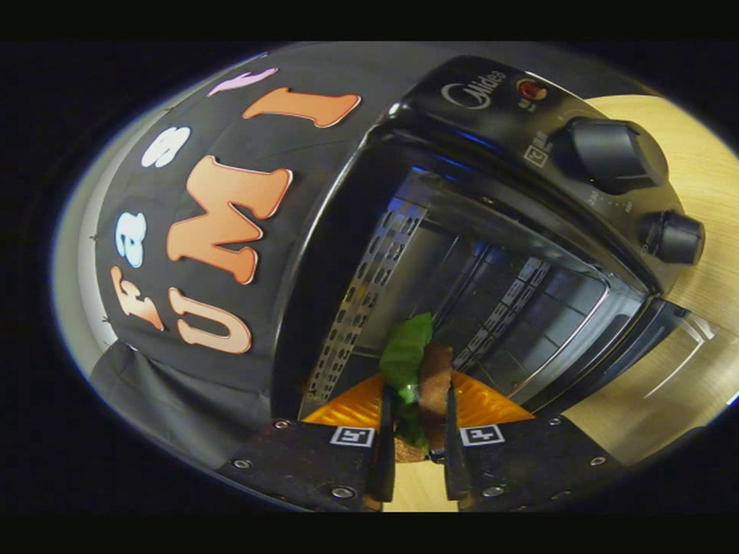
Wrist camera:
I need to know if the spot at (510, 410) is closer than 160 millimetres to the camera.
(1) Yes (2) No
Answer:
1
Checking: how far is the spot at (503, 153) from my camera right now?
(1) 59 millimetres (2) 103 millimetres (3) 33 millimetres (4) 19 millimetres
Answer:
1
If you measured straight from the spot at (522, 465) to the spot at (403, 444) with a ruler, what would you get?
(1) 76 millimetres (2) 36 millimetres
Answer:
1
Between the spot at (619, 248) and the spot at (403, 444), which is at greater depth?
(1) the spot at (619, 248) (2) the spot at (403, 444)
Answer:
2
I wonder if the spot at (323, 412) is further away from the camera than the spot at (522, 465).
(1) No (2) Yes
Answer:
2
